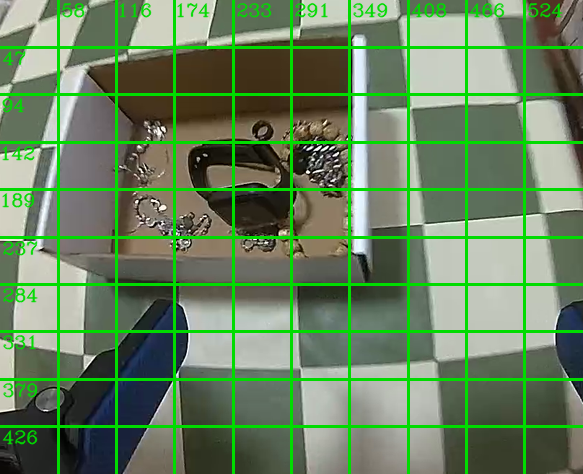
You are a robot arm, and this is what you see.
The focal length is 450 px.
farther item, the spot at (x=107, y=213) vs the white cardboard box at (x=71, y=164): the spot at (x=107, y=213)
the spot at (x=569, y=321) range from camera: 94 millimetres
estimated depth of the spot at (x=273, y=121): 290 millimetres
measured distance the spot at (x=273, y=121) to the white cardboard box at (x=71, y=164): 135 millimetres
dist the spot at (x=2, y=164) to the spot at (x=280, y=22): 279 millimetres
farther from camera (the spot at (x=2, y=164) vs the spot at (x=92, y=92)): the spot at (x=2, y=164)
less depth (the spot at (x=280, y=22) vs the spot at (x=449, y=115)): the spot at (x=449, y=115)
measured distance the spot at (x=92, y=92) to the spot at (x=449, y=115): 235 millimetres
